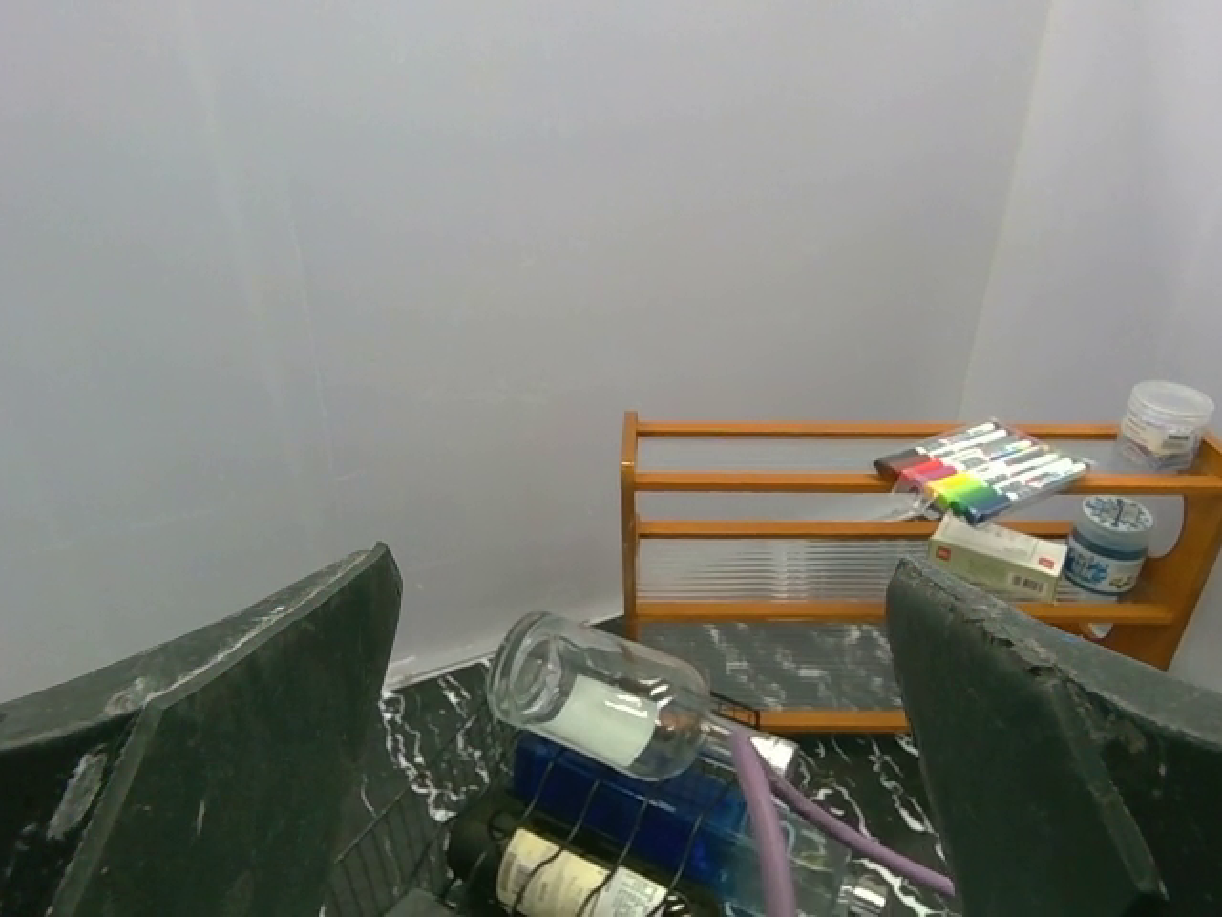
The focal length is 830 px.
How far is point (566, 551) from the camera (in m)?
0.92
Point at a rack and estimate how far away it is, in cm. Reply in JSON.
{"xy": [1150, 619], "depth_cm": 70.9}
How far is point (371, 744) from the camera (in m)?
0.79
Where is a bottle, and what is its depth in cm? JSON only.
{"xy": [589, 688], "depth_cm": 66.7}
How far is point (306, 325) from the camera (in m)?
0.69
